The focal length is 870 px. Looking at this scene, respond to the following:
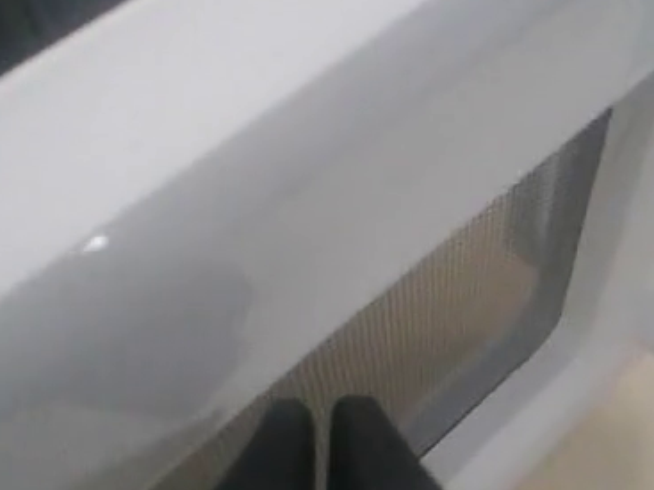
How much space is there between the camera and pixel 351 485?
9.2 centimetres

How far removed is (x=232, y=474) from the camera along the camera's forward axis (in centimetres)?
9.3

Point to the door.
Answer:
(293, 114)

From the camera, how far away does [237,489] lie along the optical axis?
0.293 ft

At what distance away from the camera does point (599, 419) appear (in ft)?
1.084

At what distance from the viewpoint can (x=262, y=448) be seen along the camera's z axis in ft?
0.325

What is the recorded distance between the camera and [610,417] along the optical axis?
33.1 cm

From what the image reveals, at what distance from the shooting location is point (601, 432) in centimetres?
32.7

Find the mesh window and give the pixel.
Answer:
(469, 310)
